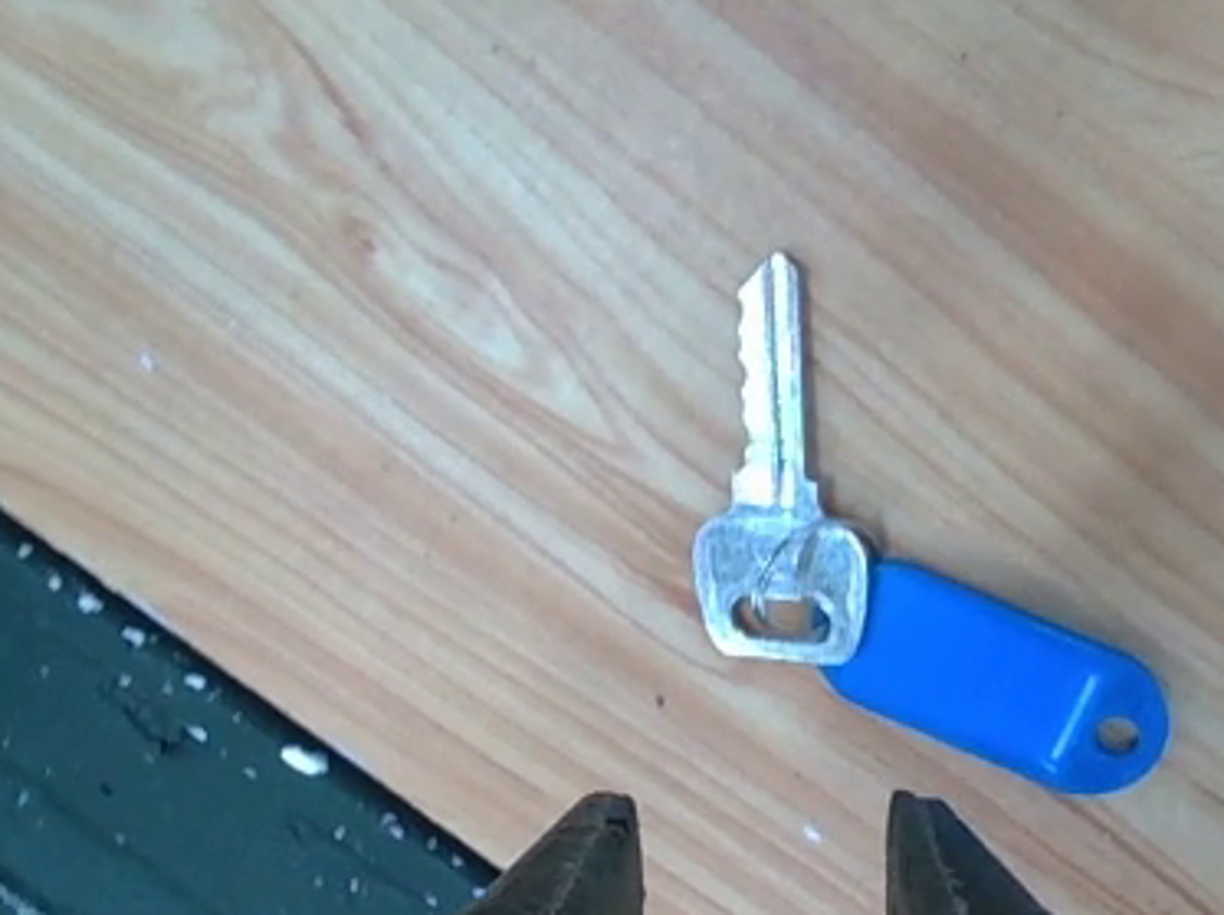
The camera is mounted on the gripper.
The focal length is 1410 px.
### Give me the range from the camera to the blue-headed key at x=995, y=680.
Depth: 18.2 cm.

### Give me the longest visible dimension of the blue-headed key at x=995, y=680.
Maybe 4.2 cm.

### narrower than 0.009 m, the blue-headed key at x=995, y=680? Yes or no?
no

